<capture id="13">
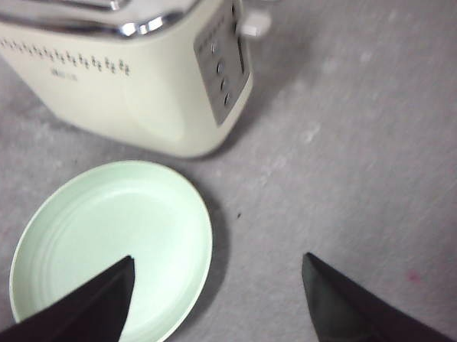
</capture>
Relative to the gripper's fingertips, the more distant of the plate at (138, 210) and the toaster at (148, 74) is the plate.
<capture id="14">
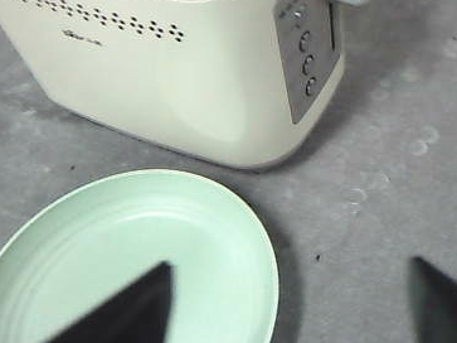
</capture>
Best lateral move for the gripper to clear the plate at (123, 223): right.
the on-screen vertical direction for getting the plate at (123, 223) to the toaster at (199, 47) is up
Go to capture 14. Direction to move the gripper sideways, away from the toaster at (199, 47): right.
